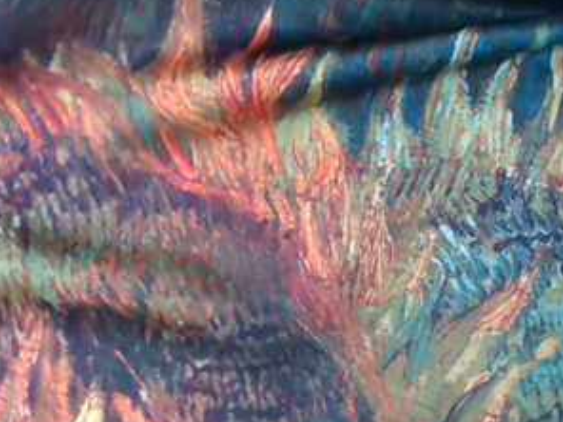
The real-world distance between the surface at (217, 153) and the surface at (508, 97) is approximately 16.1 centimetres.
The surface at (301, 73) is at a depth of 44.3 centimetres.
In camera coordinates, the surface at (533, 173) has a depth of 45.3 centimetres.
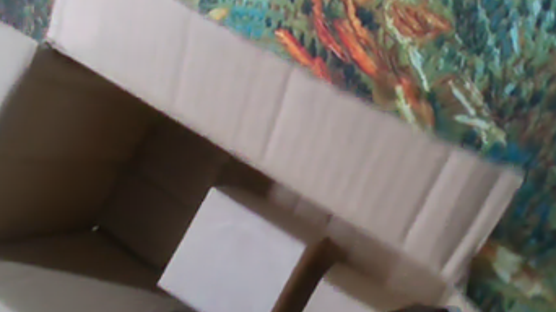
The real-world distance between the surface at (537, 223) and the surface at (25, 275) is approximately 26.7 centimetres.
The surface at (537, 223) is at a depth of 40.3 centimetres.
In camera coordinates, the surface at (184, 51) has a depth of 28.3 centimetres.
